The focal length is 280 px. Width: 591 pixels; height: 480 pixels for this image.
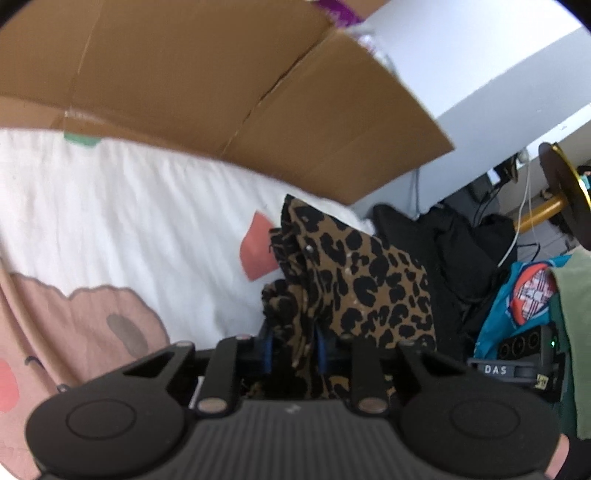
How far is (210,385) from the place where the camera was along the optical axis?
67 mm

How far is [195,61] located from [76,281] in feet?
0.63

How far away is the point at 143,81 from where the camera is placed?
173 millimetres

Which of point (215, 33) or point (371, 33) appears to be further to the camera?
point (371, 33)

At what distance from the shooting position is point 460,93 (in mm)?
264

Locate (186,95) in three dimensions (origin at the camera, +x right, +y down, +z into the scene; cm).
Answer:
(-9.6, -14.8, 20.2)

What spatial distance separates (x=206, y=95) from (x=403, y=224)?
350 millimetres

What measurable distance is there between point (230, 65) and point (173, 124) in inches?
3.15

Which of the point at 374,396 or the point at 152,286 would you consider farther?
the point at 152,286

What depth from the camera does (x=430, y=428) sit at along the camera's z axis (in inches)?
1.77

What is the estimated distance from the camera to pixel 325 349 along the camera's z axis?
4.22 inches

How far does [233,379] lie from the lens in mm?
73

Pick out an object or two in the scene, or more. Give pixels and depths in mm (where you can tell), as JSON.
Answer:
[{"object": "leopard-print garment", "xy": [355, 281]}, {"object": "blue garment", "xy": [517, 295]}, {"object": "white bedcover", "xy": [129, 214]}, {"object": "flattened cardboard box", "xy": [222, 81], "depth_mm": 199}]

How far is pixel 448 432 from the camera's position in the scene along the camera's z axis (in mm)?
43

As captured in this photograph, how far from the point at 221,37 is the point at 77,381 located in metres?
0.25

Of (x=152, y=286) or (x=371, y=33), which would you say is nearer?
(x=152, y=286)

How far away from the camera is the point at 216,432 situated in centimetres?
4.8

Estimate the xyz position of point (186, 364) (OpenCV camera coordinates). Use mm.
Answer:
(-35, 35, 82)
